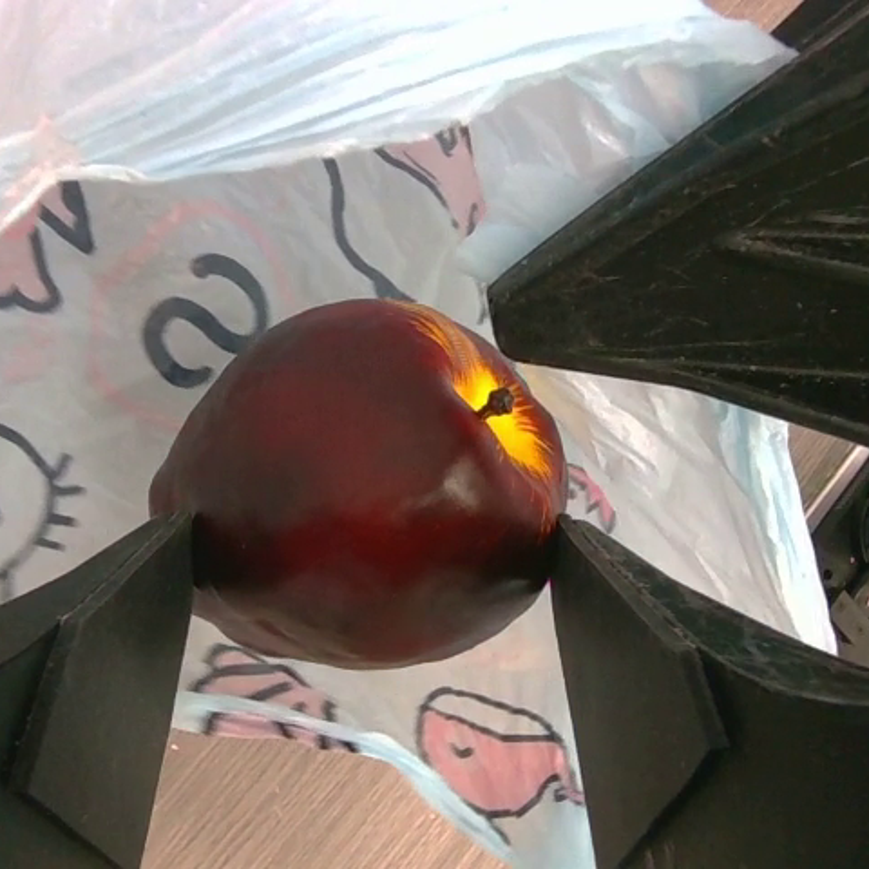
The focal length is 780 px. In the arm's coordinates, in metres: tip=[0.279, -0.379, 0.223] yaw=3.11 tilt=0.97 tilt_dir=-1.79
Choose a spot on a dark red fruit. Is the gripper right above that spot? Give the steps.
Dark red fruit: at (362, 469)
Going straight down, the gripper lands at: (365, 532)
Offset right in the image ~ -0.007 m
Offset up in the image ~ 0.012 m
Image right, in the arm's axes = (cos(yaw), sin(yaw)) = (cos(3.11), sin(3.11)) = (-1.000, 0.032)
Image up, in the arm's axes = (-sin(yaw), cos(yaw)) = (-0.032, -1.000)
Move = offset right * image right + offset up * image up = -0.007 * (-1.000, 0.032) + 0.012 * (-0.032, -1.000) = (0.007, -0.012) m
Goal = tip + move = (0.279, -0.379) + (0.007, -0.012) = (0.286, -0.391) m
Length of the move = sqrt(0.007**2 + (-0.012)**2) = 0.014 m
Lined up (within 0.02 m)? 0.014 < 0.02, so yes
